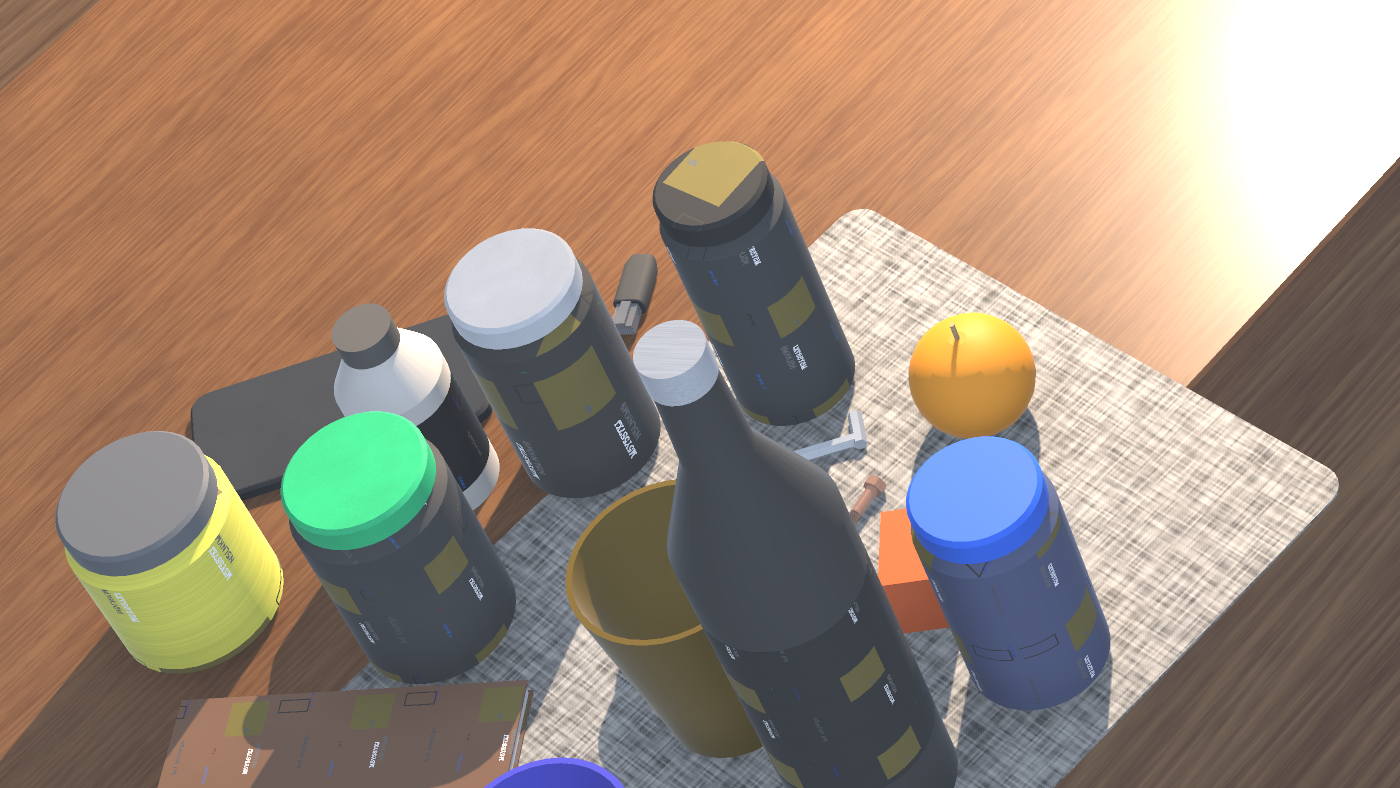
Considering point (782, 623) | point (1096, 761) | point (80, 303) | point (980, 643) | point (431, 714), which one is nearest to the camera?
point (782, 623)

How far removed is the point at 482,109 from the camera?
2.144 m

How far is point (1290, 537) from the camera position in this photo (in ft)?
5.885

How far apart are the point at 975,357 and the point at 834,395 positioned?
0.094 meters

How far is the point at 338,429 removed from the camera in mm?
1848

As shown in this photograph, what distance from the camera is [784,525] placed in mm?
1611

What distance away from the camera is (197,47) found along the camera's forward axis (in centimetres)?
225.1

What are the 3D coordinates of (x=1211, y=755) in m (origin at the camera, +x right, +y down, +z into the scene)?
(0.337, 0.238, 2.630)

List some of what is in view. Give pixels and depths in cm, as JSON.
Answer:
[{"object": "hex key", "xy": [840, 442], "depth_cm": 190.4}]

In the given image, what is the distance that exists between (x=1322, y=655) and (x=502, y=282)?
0.964 m

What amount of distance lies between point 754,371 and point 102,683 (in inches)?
14.19

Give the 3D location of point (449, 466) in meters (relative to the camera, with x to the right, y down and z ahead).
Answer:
(-0.121, 0.035, 1.934)

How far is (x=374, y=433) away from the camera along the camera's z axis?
183.9cm

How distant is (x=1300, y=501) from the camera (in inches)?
71.07

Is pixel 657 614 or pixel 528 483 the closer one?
pixel 657 614

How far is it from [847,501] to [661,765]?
0.531 ft

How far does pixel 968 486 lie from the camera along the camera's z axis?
170.5 centimetres

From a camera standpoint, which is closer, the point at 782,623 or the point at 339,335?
the point at 782,623
